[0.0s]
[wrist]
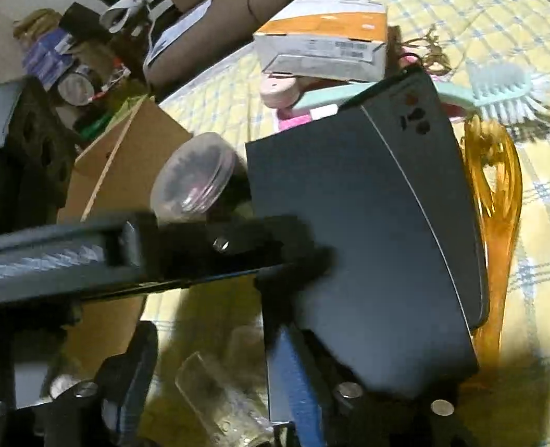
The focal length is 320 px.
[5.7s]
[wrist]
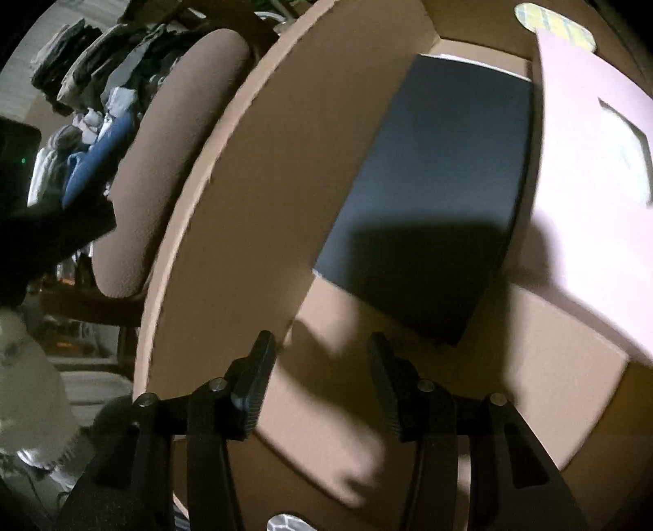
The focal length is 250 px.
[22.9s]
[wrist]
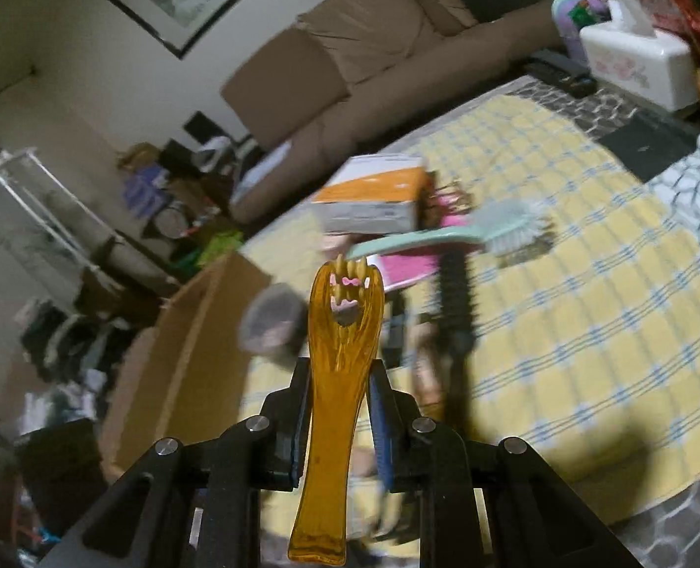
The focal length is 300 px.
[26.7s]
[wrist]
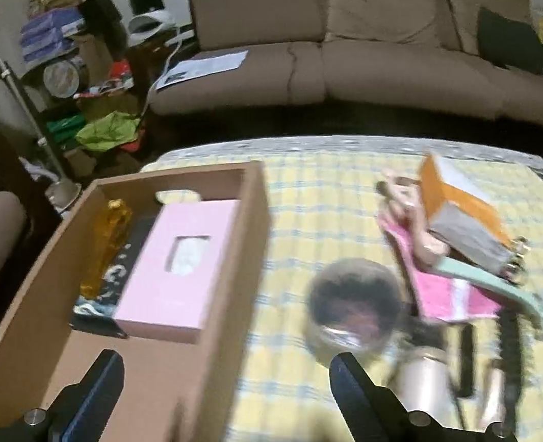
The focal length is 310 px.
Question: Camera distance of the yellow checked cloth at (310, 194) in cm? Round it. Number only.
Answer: 43

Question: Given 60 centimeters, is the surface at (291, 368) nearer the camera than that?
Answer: Yes

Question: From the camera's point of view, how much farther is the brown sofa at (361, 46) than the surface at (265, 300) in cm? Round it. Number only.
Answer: 75

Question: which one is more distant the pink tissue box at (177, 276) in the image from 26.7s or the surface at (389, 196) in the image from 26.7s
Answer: surface at (389, 196) in the image from 26.7s

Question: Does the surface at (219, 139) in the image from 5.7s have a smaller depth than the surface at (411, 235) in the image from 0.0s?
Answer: Yes

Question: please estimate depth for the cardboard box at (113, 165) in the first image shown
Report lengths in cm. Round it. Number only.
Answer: 30

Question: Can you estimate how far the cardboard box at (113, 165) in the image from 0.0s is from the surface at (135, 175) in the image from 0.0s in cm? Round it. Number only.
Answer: 3

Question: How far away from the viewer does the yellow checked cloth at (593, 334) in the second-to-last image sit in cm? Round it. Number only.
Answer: 15

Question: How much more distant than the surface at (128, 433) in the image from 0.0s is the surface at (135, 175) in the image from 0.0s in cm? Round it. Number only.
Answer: 26

